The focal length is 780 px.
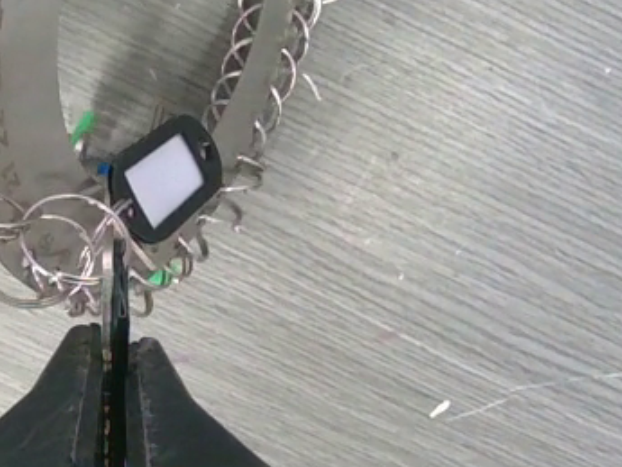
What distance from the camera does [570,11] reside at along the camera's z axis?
0.24 metres

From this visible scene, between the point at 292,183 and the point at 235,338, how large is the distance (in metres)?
0.06

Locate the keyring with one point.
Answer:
(11, 87)

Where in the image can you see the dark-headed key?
[166, 175]

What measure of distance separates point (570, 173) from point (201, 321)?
0.12 m

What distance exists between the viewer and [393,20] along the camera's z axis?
0.24m

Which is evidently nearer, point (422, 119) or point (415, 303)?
point (422, 119)

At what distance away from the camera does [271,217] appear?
25.9cm

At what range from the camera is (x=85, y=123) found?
0.24 m

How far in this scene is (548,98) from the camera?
25.2 cm

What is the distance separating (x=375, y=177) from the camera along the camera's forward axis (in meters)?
0.26

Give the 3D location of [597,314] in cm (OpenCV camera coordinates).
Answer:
(9.0, 2.7, 28.0)

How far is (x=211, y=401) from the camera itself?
0.28 metres

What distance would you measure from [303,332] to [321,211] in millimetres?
44

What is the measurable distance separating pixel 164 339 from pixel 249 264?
42mm

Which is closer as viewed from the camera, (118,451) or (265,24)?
(118,451)

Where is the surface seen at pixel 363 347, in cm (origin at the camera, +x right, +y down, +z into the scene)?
(1.7, 3.9, 27.9)

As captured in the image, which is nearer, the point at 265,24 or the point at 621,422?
the point at 265,24

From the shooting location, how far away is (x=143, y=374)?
4.44 inches
